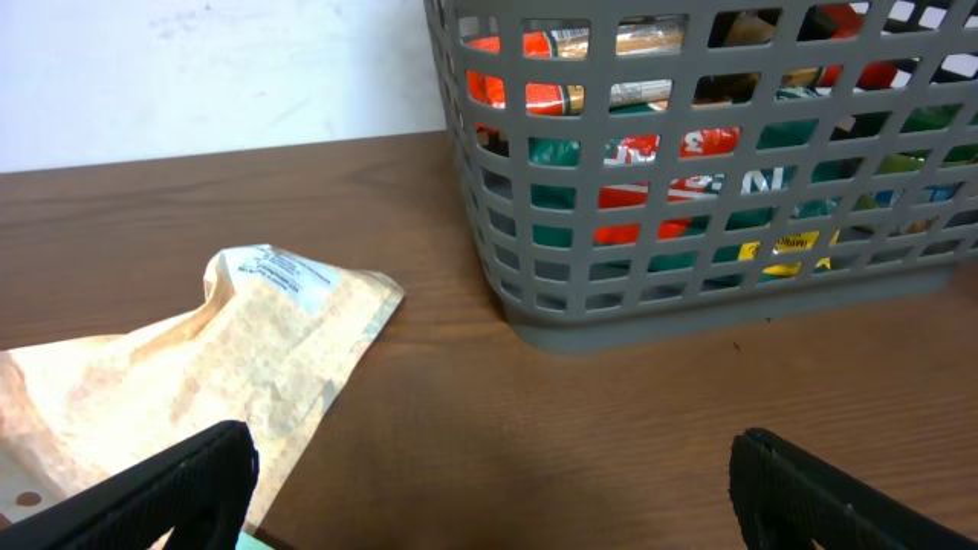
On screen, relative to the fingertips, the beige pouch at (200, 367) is higher.
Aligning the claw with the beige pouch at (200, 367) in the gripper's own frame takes 15.3 centimetres left and 8.5 centimetres down.
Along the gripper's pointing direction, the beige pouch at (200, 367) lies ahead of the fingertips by 14.0 centimetres.
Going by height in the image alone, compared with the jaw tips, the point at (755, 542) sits lower.
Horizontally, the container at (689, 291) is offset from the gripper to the right.
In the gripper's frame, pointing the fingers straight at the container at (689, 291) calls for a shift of 11.1 centimetres right and 5.8 centimetres down.
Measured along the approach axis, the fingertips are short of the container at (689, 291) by 17.7 centimetres.
